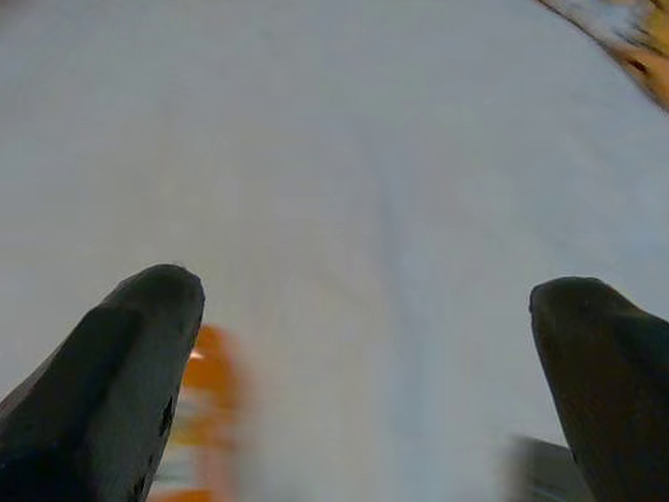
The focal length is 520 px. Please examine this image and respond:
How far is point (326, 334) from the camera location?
1.059ft

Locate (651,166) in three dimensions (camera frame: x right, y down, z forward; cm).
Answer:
(26.1, -7.0, 43.2)

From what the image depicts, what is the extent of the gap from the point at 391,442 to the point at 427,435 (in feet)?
0.063

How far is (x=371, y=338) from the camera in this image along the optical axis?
0.320 m

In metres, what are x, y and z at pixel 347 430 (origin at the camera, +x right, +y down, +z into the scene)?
(0.006, 0.094, 0.276)

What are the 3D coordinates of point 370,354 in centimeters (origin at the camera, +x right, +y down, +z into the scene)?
(2.1, 6.2, 31.1)

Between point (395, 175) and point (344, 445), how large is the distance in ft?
0.788

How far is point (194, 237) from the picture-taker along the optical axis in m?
0.393

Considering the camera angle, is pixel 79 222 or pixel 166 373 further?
pixel 79 222

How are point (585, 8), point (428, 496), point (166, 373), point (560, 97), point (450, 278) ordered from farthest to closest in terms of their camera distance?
point (585, 8) > point (560, 97) > point (450, 278) > point (428, 496) > point (166, 373)

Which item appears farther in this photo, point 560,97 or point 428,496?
point 560,97

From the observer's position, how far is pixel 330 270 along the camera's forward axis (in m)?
0.362

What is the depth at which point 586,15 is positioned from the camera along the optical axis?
2.158 ft

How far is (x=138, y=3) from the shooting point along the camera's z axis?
31.31 inches

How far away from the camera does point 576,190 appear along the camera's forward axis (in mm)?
415

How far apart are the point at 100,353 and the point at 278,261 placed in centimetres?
30.4

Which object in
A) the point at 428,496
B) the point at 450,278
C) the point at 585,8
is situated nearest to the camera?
the point at 428,496

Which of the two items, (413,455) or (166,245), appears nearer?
(413,455)

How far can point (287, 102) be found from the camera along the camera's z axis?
0.535m

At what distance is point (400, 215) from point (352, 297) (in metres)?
0.090

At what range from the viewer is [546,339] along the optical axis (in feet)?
0.320

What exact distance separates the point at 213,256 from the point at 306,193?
0.096m

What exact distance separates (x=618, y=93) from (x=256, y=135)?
0.360 m
